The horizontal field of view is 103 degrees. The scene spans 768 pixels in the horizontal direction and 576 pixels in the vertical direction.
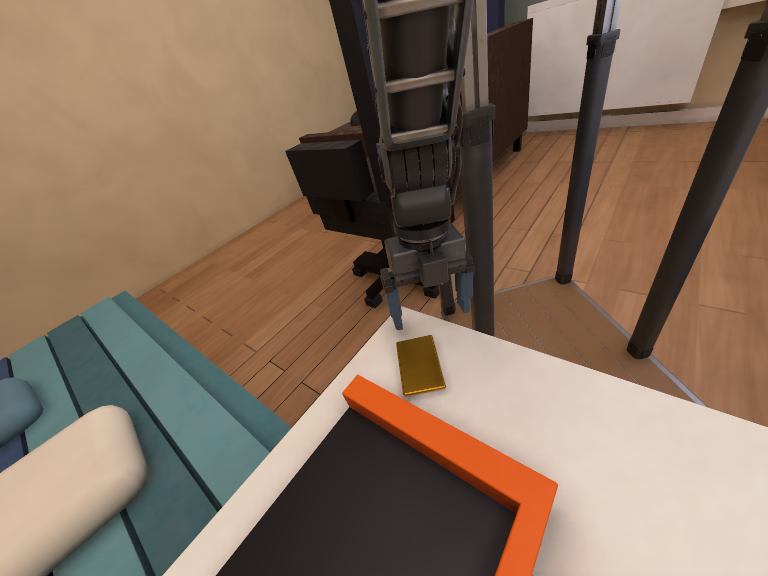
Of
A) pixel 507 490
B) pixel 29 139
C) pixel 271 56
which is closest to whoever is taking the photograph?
pixel 507 490

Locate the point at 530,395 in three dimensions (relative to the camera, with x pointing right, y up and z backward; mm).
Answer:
(168, -123, -353)

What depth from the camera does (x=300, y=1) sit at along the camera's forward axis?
2898 mm

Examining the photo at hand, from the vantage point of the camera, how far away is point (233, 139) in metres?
2.724

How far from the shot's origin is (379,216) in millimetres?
1281

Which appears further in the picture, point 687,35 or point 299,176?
point 687,35

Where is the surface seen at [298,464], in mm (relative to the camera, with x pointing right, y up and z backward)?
(-98, -202, -353)

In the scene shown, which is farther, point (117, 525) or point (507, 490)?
point (117, 525)

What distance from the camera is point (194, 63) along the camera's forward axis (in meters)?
2.378

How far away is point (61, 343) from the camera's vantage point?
3.621 ft

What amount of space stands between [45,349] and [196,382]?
2.560 ft

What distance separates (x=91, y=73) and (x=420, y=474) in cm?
297.6

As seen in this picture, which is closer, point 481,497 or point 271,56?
point 481,497

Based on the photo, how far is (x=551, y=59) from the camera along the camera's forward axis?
107.31 inches

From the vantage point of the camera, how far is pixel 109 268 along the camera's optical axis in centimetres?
226.9

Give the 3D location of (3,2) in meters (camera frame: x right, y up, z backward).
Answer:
(-2.053, 1.541, -1.664)

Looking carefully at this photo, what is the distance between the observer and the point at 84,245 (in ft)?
7.008

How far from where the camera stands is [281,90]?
9.695ft

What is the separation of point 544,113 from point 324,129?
7.440 ft

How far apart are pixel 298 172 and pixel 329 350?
2.748ft

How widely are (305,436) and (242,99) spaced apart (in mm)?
3178

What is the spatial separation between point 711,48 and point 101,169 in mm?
4512

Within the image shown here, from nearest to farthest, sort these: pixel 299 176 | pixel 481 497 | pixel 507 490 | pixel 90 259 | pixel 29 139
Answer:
pixel 507 490
pixel 481 497
pixel 299 176
pixel 29 139
pixel 90 259
